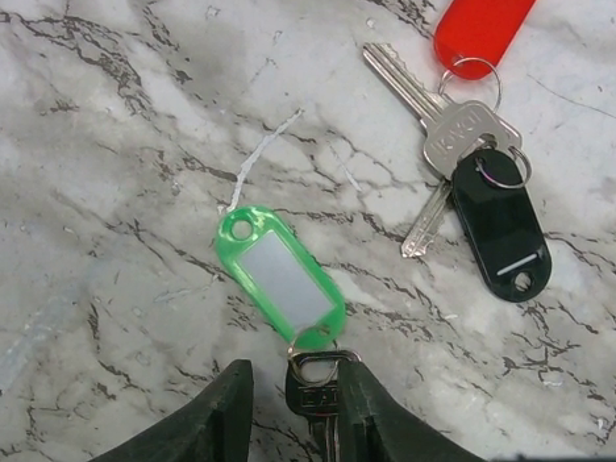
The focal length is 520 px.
Operator: So is the green-tagged key at pixel 265,257 closer to the fingertips, or the red tag at pixel 483,17?
Robot: green-tagged key
Operator: how much further does the gripper need to advance to be level with the black tag at pixel 498,217
Use cm.
Robot: 3.9
Operator: how far is the black tag at pixel 498,217 off the gripper centerline, left or right? Use cm. Count right as positive.
Robot: +6.2
